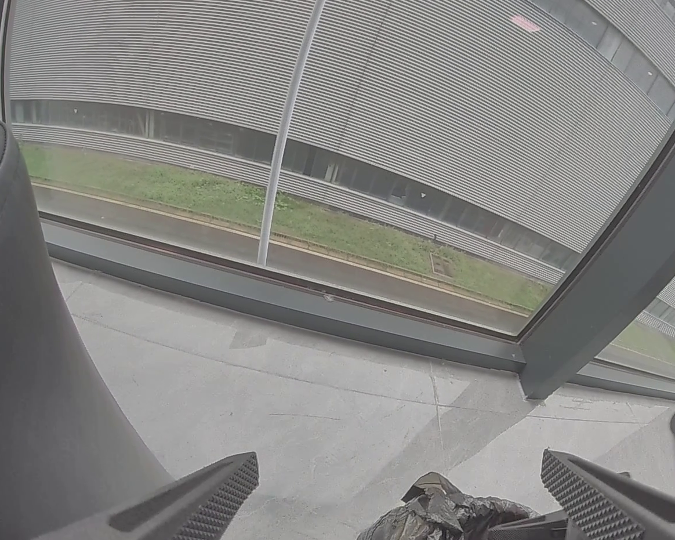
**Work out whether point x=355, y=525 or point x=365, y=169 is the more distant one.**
Point x=365, y=169

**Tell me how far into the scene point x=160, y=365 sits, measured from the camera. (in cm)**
48.4 cm

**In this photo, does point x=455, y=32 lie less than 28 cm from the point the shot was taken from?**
No

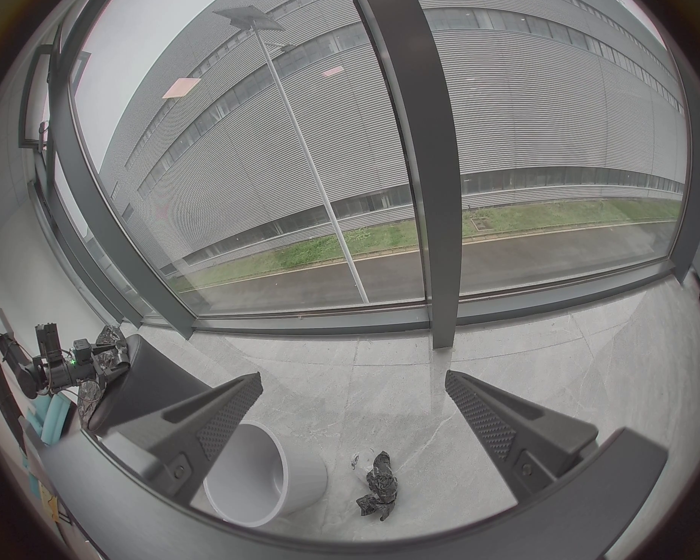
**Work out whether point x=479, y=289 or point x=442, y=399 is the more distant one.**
Point x=479, y=289

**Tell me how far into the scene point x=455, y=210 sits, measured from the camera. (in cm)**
29.2 cm

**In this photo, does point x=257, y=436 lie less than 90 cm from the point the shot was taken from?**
Yes

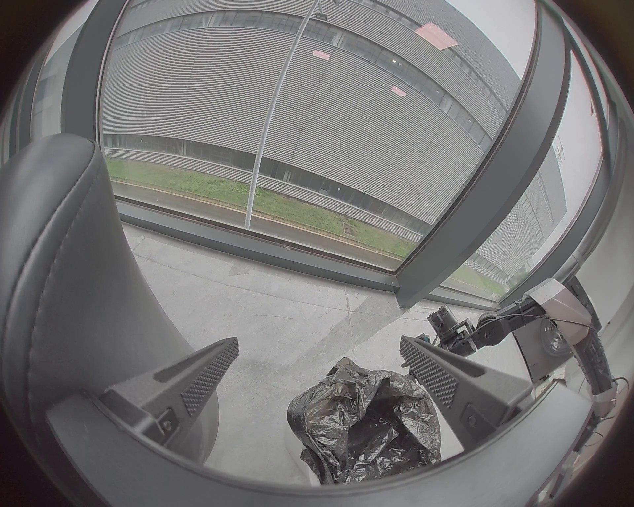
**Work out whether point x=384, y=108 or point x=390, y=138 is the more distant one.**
Point x=390, y=138

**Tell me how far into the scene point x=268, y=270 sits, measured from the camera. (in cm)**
58.8 cm

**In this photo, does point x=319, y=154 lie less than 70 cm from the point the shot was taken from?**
Yes

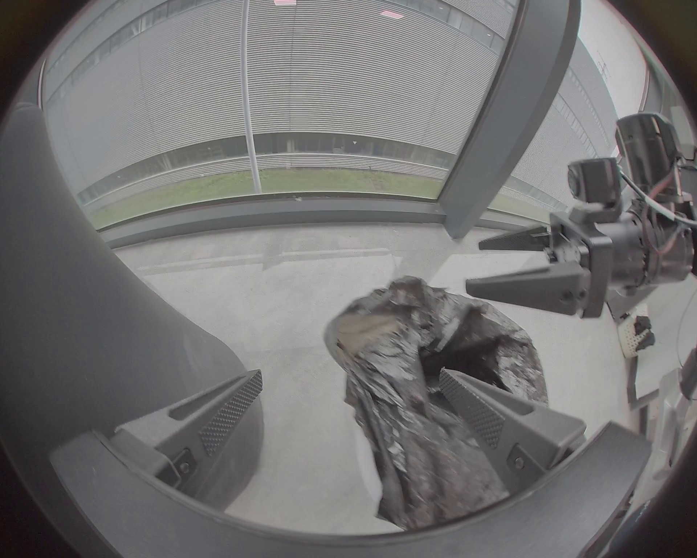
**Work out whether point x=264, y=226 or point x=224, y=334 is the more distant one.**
Point x=264, y=226

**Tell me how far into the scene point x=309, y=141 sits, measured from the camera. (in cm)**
42.8 cm

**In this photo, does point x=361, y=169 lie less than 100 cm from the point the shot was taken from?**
Yes

